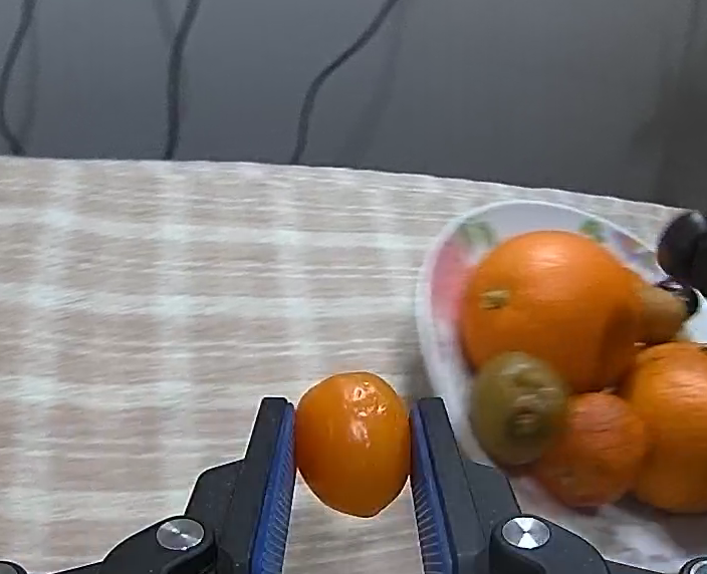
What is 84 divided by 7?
84 divided by 7 is 12.
Estimate the camera's range to the point at column 601, row 277. Roughly is fine. Reply in plain English.
Seen from the camera, the point at column 601, row 277 lies at a depth of 0.20 m.
Out of the point at column 252, row 133 and the point at column 690, row 394, which is closer in? Reply in plain English.
Comparing the point at column 252, row 133 and the point at column 690, row 394, the smaller distance from the camera belongs to the point at column 690, row 394.
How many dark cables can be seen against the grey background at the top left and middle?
There are three dark cables.
How far from the point at column 681, row 440 is the small orange fruit at column 352, row 457? Roughly is fine. Reply in plain English.
distance from the small orange fruit at column 352, row 457 to the point at column 681, row 440 is roughly 0.14 m
Of the small orange fruit at column 352, row 457 and the point at column 544, row 429, which is a longer way from the camera? Reply in plain English.
Of the small orange fruit at column 352, row 457 and the point at column 544, row 429, the one farther from the camera is the point at column 544, row 429.
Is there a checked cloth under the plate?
Yes, the plate is resting on a beige and white checked cloth.
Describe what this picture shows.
A gripper holds a small, shiny orange fruit above a checked cloth, next to a patterned plate piled with oranges and other fruit, with a grey surface and dark cables behind.
